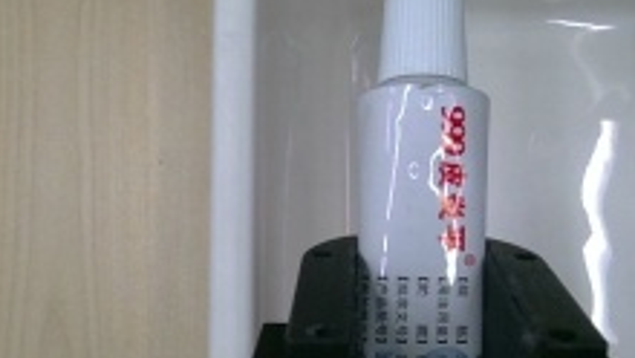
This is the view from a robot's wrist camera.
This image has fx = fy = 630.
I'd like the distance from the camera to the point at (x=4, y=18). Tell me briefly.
The distance between the lens and the point at (x=4, y=18) is 10.4 inches.

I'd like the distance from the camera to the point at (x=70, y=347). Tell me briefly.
The distance between the lens and the point at (x=70, y=347) is 9.1 inches.

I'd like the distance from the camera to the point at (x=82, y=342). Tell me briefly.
The distance between the lens and the point at (x=82, y=342) is 9.1 inches.

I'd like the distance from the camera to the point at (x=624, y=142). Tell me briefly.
The distance between the lens and the point at (x=624, y=142) is 9.0 inches.

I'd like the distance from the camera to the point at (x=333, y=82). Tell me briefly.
The distance between the lens and the point at (x=333, y=82) is 9.6 inches.

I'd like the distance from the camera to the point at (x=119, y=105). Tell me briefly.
The distance between the lens and the point at (x=119, y=105) is 9.9 inches.

